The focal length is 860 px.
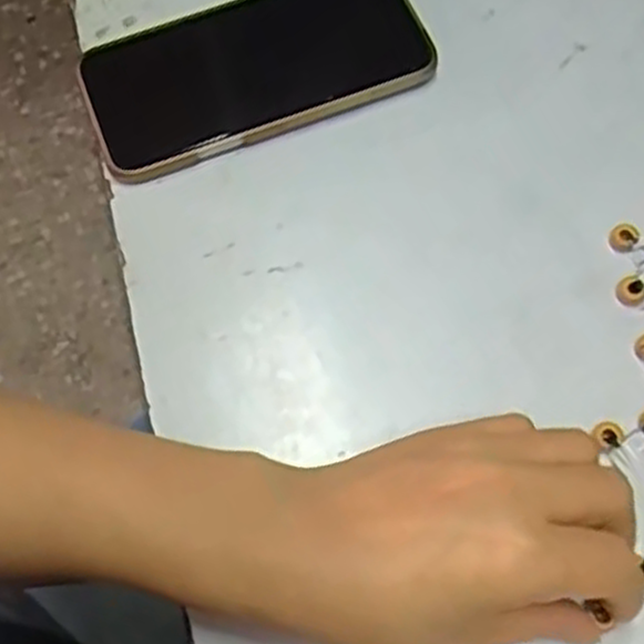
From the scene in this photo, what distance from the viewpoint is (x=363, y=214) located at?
386mm

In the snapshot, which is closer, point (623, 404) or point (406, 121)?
point (623, 404)

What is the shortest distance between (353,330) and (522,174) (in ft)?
0.35

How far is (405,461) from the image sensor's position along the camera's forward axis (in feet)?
0.97

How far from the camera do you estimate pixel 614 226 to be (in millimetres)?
386

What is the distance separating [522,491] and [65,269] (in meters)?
1.03

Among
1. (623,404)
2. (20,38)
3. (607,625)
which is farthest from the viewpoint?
(20,38)

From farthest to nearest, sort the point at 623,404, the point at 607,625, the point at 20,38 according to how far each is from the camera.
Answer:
1. the point at 20,38
2. the point at 623,404
3. the point at 607,625

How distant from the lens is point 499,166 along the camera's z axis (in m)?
0.40

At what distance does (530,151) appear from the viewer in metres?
0.40

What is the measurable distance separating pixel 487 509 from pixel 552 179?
18.3cm

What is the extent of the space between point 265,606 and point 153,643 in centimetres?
25.8

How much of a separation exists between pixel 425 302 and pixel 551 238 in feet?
0.21

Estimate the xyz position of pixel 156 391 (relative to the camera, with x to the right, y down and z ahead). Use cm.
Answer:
(-6.8, 2.9, 35.2)

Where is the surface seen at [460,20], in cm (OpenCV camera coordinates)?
(6.8, -14.8, 42.6)

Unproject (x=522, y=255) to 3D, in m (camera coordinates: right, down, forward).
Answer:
(0.087, -0.029, 0.382)

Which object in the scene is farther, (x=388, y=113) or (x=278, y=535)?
(x=388, y=113)

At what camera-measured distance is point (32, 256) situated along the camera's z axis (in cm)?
124.1

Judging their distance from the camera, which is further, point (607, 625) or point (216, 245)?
point (216, 245)

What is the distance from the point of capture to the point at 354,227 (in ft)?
1.26

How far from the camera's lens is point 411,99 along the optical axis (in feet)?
1.33

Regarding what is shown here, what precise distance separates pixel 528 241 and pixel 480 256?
0.074ft

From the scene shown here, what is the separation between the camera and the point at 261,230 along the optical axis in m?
0.38
